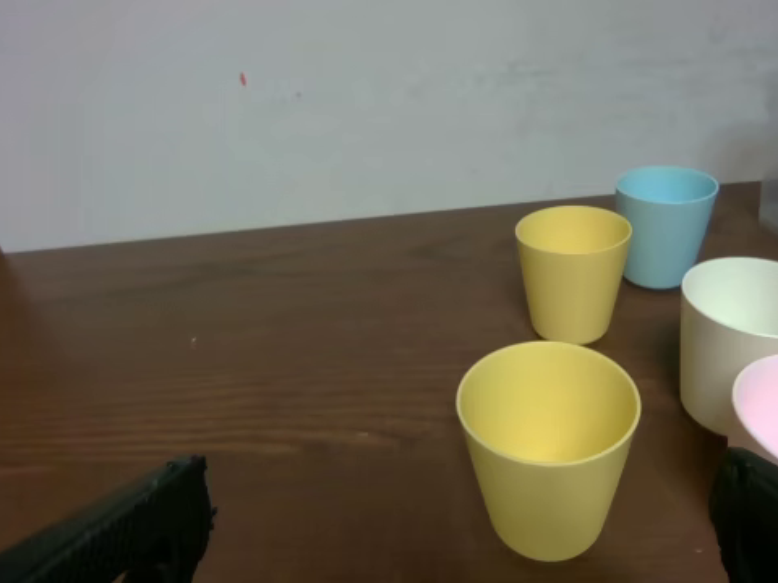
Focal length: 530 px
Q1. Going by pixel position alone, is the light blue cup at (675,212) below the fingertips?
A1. No.

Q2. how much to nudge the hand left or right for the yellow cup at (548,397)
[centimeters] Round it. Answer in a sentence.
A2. Lining my fingers up with the yellow cup at (548,397) takes a sideways move of 5 centimeters to the right.

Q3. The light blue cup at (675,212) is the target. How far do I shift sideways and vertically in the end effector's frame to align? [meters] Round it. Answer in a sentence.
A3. To center the light blue cup at (675,212) on the tool axis, the gripper moves 0.16 meters to the right and 0.04 meters down.

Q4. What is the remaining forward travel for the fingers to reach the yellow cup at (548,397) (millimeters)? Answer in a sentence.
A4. The fingertips would draw level with the yellow cup at (548,397) after a forward move of 145 millimeters.

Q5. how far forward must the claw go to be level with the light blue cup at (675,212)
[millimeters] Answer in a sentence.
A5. In the pointing direction, the distance still to close between the jaws and the light blue cup at (675,212) is 297 millimeters.

